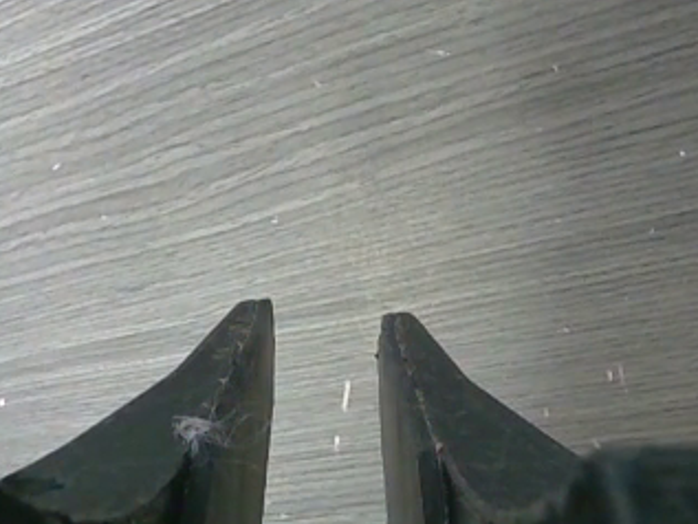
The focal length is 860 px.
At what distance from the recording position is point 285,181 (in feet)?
0.814

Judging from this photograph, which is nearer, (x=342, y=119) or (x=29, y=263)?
(x=342, y=119)

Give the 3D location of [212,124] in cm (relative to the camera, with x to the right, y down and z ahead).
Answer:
(-4.0, -4.0, 24.9)

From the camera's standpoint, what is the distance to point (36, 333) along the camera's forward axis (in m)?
0.293

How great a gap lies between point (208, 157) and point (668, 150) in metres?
0.127

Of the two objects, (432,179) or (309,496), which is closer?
(432,179)

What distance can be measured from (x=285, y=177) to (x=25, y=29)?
3.68 inches

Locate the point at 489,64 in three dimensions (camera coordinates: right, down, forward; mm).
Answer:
(36, -51, 221)

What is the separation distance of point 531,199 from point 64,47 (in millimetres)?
145

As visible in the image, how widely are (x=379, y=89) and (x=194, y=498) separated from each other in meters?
0.170

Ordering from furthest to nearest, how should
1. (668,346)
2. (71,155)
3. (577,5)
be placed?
(71,155), (668,346), (577,5)

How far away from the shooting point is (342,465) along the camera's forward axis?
0.273 metres

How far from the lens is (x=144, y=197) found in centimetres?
26.4

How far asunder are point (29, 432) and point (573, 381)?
0.190 metres

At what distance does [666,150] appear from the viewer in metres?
0.215

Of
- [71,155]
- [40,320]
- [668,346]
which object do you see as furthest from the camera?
[40,320]

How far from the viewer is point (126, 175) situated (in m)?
0.263

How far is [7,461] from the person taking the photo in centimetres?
31.7

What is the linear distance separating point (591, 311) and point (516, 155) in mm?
47

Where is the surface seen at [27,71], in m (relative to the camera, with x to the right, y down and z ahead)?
(-0.100, -0.059, 0.262)

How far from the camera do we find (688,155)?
0.214 meters

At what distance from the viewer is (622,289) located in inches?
9.04
